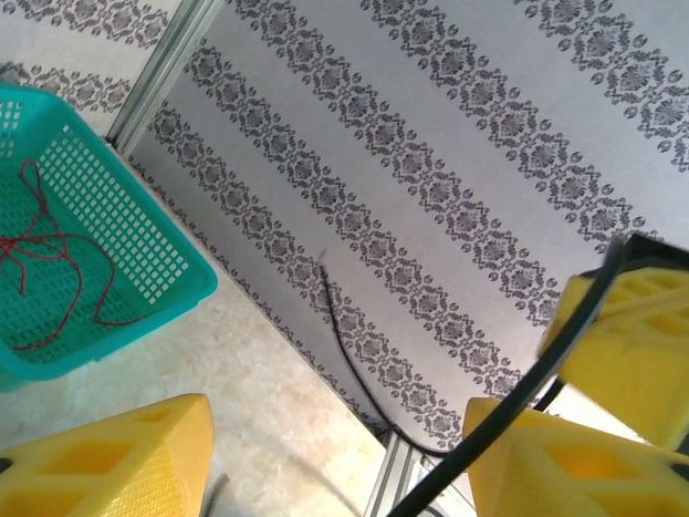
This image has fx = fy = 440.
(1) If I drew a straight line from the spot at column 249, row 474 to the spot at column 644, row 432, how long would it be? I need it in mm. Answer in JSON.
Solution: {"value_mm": 490}
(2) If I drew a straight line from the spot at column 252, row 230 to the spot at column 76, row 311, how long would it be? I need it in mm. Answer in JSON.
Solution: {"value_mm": 338}
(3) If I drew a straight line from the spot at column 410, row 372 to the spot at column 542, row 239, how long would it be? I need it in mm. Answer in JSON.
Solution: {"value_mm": 306}
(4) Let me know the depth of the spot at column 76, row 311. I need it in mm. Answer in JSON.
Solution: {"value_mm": 492}
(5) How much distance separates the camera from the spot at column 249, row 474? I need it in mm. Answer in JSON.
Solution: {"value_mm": 517}
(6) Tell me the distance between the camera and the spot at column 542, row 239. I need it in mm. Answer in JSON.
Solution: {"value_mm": 626}
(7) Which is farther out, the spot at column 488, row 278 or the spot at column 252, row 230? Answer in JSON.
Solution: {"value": "spot at column 252, row 230"}
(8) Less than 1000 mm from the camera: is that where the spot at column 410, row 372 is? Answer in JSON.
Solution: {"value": true}
